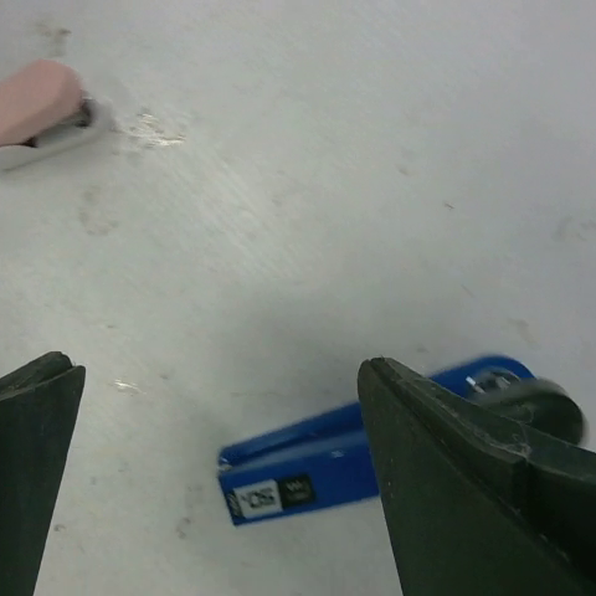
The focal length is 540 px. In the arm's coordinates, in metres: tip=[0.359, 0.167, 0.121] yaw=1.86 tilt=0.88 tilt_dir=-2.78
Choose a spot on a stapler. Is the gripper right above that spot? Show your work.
Stapler: at (32, 117)
Where the gripper would land: (243, 335)
Offset right in the image ≈ -0.089 m
Offset up in the image ≈ 0.095 m
Image right, in the arm's axes = (cos(yaw), sin(yaw)) = (cos(1.86), sin(1.86)) = (-0.285, 0.958)
Image up, in the arm's axes = (-sin(yaw), cos(yaw)) = (-0.958, -0.285)
Move = offset right × image right + offset up × image up = -0.089 × (-0.285, 0.958) + 0.095 × (-0.958, -0.285) = (-0.066, -0.112) m
New position = tip + move = (0.359, 0.167) + (-0.066, -0.112) = (0.293, 0.055) m
Length of the move = √((-0.066)² + (-0.112)²) = 0.130 m
Lined up (within 0.02 m)? 0.130 ≥ 0.02, so no
